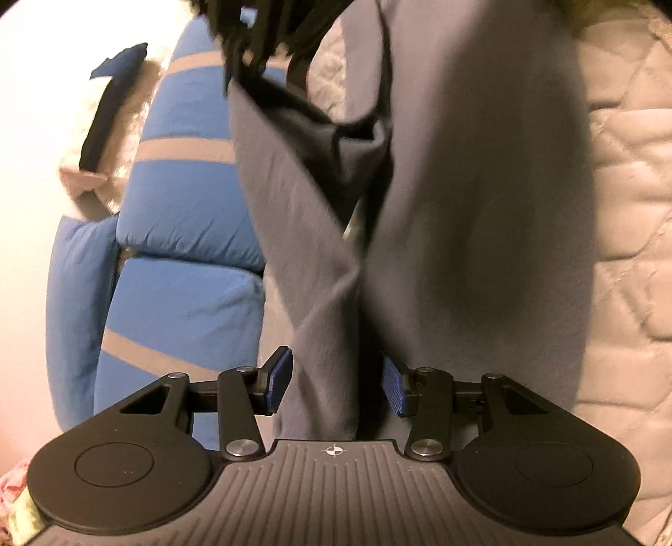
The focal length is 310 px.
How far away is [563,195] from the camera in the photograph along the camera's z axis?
97 millimetres

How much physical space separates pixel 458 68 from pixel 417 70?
0.047 meters

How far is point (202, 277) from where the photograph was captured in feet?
1.700

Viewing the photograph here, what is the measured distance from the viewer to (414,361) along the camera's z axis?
0.168 meters

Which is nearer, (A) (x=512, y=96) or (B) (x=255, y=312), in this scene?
(A) (x=512, y=96)

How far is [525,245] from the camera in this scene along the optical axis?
113 millimetres

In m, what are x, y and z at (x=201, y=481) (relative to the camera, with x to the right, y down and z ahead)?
(-0.025, 0.037, 0.046)

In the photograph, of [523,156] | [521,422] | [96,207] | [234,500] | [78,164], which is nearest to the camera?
[234,500]

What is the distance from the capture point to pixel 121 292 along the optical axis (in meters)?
0.517

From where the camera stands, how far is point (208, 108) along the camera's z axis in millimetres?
492

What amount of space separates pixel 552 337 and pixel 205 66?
700 mm

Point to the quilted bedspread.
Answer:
(626, 209)

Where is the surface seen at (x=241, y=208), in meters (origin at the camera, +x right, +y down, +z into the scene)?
(-0.157, -0.127, 0.513)

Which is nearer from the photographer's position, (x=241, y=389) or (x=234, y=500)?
(x=234, y=500)

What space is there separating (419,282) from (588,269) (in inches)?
3.88

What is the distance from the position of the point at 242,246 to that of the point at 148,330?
23.4cm

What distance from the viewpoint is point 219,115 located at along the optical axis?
494 millimetres

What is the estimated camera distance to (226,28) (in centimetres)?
12.0
